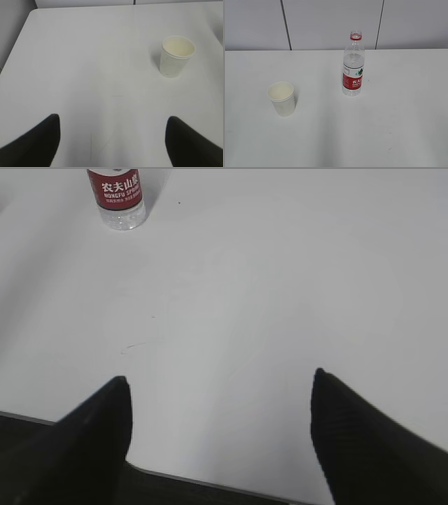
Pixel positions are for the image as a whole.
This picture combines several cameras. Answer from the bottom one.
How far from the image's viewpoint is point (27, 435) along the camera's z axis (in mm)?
322

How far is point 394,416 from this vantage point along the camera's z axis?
0.344m

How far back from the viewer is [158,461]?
315 mm

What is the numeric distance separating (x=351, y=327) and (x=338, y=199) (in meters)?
0.254

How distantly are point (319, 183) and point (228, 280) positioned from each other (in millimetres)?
270

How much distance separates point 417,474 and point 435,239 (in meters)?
0.533

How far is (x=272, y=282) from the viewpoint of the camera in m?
0.447

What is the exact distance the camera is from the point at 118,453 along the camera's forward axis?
0.348ft

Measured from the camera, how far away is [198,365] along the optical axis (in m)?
0.374

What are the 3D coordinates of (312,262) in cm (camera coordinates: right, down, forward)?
(11.8, -8.4, 47.0)

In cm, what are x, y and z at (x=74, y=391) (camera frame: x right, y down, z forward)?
(-15.5, 6.9, 35.3)

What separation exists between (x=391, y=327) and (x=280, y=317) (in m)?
0.130

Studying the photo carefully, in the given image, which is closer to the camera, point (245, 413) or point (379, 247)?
point (245, 413)

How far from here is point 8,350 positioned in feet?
1.246

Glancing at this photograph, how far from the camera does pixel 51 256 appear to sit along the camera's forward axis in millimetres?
467

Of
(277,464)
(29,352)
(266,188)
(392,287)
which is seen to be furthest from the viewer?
(266,188)

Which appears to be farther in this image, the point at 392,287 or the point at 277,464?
the point at 392,287
